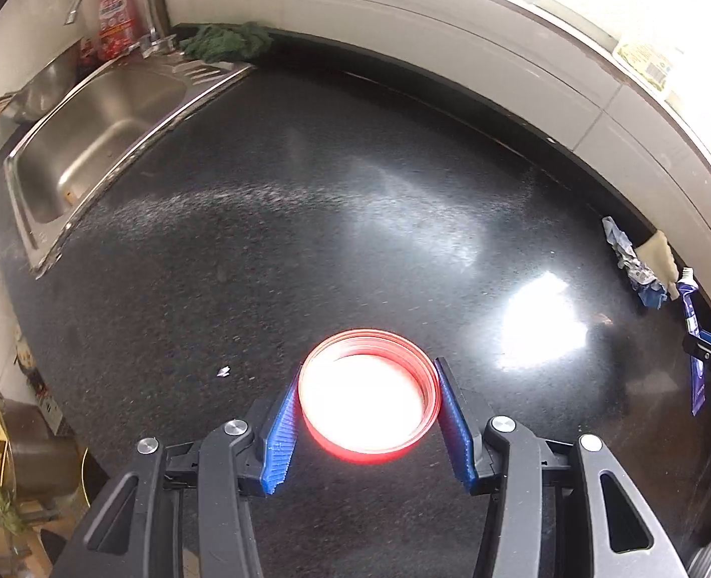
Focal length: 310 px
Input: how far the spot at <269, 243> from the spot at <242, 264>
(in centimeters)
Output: Straight line: 2.7 cm.
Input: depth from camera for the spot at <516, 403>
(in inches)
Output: It's about 7.9 in away.
